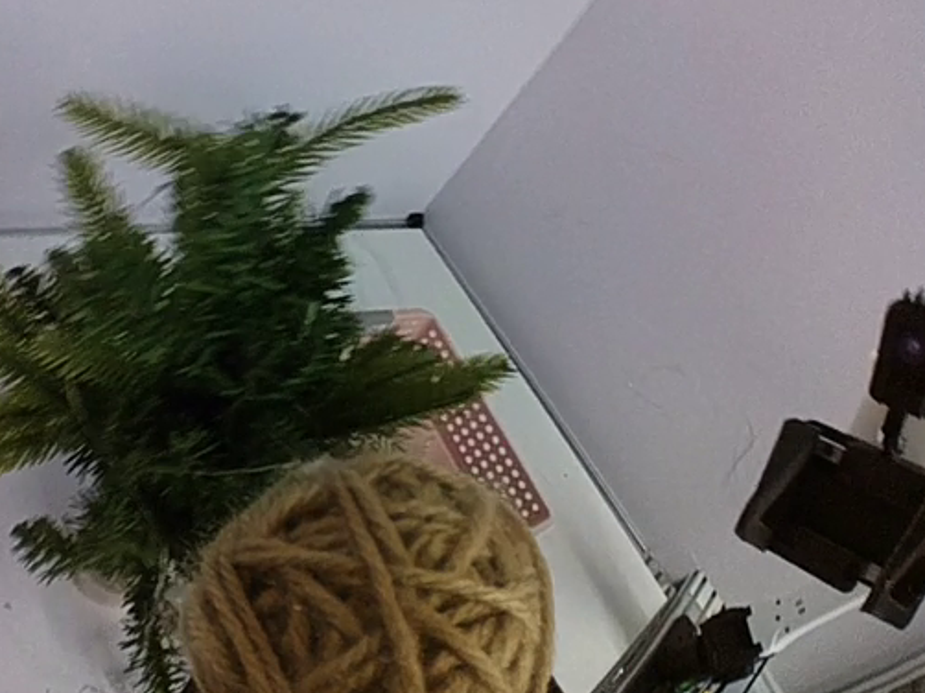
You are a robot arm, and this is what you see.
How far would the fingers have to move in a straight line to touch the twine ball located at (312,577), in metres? ~0.041 meters
